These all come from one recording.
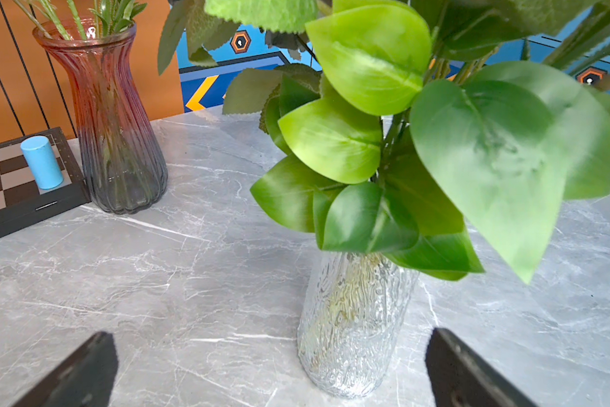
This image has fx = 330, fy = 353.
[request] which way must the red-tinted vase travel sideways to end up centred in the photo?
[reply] right
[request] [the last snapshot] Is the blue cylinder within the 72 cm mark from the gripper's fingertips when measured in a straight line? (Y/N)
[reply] Y
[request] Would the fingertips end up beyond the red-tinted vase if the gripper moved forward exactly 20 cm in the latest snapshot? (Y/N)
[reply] N
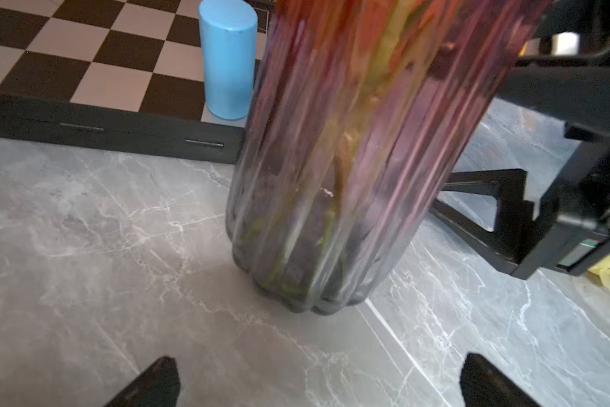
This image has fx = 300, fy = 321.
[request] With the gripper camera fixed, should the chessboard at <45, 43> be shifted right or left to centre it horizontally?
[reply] right
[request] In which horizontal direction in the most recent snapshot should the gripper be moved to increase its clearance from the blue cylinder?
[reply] right
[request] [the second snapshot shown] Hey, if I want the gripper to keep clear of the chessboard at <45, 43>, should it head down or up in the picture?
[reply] down
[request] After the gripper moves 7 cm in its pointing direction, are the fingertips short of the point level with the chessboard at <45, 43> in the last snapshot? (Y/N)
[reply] Y
